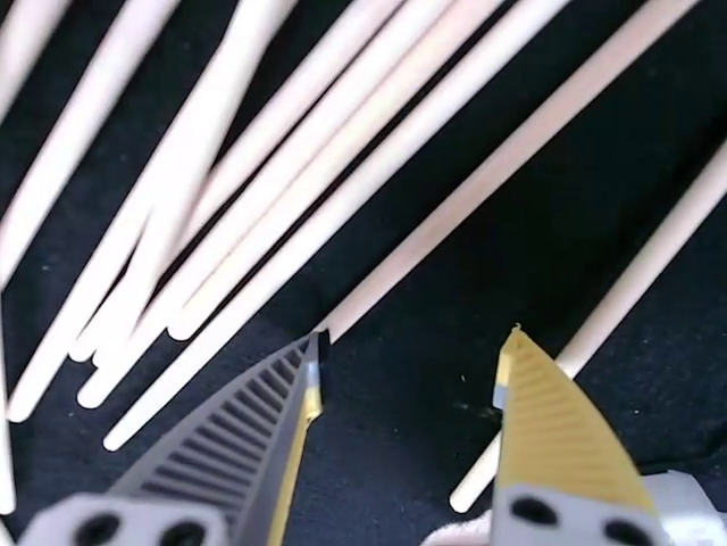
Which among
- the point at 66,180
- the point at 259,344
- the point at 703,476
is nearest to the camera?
the point at 66,180

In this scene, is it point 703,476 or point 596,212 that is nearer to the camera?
point 596,212

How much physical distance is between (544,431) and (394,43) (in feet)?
0.23

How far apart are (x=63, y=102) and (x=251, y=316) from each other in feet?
0.18

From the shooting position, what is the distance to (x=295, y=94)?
0.09m

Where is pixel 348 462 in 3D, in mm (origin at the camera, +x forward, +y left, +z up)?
(146, 1, -55)

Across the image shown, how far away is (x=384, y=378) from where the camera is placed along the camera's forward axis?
131mm

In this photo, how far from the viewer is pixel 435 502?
6.37 inches

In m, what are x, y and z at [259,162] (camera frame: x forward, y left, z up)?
(0.100, 0.018, 0.020)

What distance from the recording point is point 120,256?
109mm

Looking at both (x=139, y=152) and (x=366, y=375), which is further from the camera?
(x=366, y=375)

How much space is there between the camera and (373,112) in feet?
0.31

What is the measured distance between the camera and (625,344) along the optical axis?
0.418 ft

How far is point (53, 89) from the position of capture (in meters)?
0.09

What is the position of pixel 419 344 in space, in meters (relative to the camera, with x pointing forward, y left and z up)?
(0.126, -0.017, -0.019)

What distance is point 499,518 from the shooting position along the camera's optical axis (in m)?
0.07

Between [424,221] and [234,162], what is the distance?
0.132ft

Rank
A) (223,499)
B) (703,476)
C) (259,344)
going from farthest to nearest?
(703,476) → (259,344) → (223,499)

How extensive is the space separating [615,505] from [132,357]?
0.10m

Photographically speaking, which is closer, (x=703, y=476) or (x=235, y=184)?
(x=235, y=184)

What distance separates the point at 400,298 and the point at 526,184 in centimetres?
3.7

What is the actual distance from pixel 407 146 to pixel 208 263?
1.92 inches

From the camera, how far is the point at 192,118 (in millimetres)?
95
